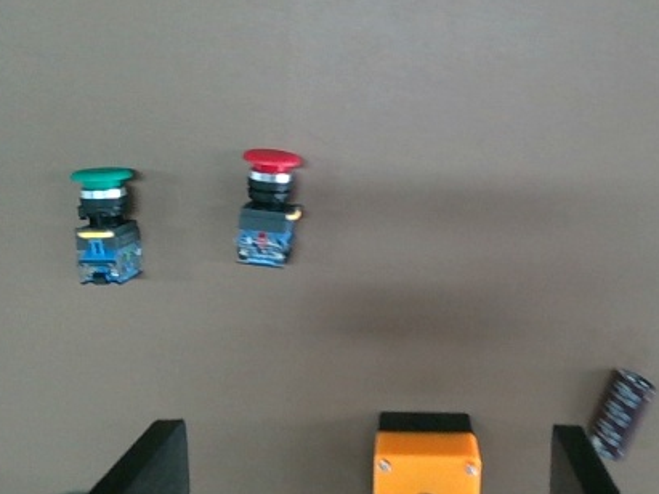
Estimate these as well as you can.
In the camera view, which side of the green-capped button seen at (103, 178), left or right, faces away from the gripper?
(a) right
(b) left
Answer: b
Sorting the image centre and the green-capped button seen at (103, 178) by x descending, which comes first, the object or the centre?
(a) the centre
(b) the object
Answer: a
